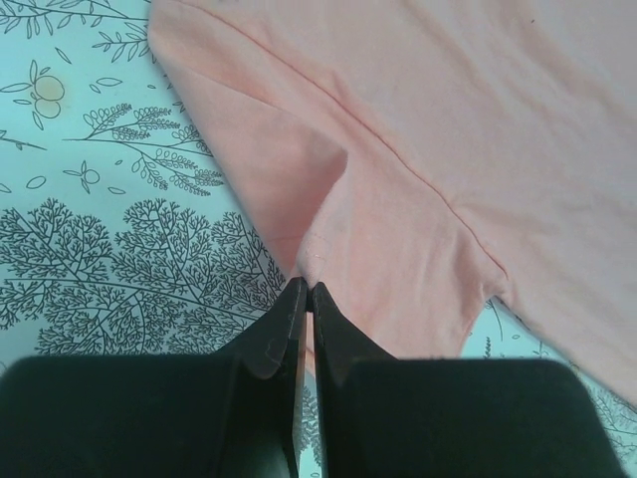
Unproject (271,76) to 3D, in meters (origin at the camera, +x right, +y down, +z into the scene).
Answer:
(-0.018, -0.075, 0.176)

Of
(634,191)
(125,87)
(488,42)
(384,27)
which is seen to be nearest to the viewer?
(125,87)

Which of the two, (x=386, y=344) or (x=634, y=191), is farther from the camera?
(x=634, y=191)

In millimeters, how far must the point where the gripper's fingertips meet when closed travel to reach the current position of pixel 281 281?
43

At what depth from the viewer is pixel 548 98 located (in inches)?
9.15

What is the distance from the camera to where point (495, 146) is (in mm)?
223

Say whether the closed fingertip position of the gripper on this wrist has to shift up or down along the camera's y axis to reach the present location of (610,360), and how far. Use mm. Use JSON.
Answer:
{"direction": "down", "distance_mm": 66}

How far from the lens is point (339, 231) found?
0.187m

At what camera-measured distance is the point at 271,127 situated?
0.573ft

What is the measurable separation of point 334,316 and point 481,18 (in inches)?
7.83

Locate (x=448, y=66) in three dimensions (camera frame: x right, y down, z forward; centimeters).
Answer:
(7.4, -9.5, 20.8)

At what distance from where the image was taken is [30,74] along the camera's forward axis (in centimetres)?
14.9

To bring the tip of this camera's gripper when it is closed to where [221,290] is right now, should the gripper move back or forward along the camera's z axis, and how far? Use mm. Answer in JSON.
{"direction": "forward", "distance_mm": 32}

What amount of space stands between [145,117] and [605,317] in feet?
1.019

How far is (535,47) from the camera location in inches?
8.88

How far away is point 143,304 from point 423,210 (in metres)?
0.147

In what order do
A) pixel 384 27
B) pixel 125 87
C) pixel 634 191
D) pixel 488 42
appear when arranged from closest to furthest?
1. pixel 125 87
2. pixel 384 27
3. pixel 488 42
4. pixel 634 191

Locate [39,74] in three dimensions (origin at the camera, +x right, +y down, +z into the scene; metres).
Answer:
(-0.106, -0.066, 0.150)

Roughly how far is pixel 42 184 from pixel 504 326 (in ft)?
0.829

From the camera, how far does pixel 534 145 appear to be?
0.232 meters

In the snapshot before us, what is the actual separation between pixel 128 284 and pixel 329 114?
12.0 centimetres

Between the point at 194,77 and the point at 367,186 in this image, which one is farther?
the point at 367,186

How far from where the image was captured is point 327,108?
0.187 m

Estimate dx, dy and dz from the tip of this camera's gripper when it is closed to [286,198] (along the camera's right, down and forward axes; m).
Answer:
(-0.010, -0.038, 0.032)

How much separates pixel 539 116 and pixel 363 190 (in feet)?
0.412

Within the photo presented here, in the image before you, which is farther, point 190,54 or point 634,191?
point 634,191

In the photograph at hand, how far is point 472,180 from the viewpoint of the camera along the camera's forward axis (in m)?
0.220
